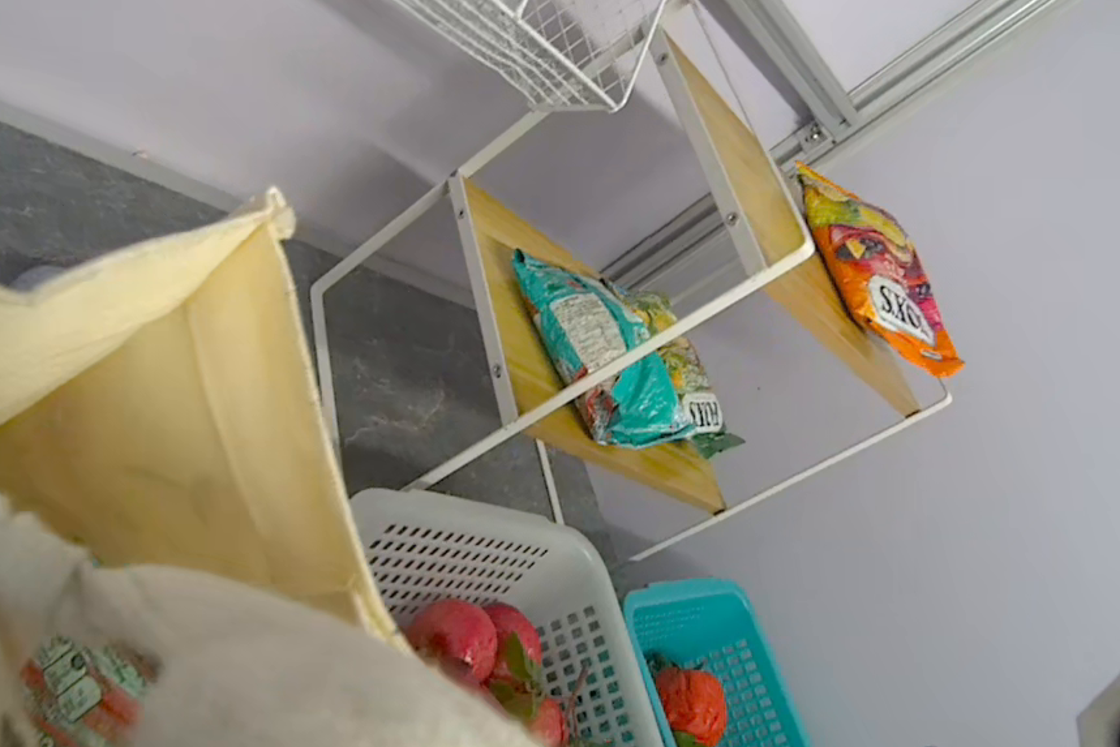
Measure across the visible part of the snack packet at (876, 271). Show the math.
True size ~ 14.6 cm
Edge pixels: (833, 182), (922, 368)
Size in the image = sqrt((922 - 833)**2 + (368 - 182)**2) = 206 px
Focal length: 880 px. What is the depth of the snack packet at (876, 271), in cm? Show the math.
Distance = focal length * true size / size in the image = 880 * 14.6 / 206 = 62.4 cm
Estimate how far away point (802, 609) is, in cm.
86.4
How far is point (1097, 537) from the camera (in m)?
0.733
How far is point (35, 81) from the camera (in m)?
0.576
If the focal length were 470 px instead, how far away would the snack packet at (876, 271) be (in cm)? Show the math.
Distance = focal length * true size / size in the image = 470 * 14.6 / 206 = 33.3 cm
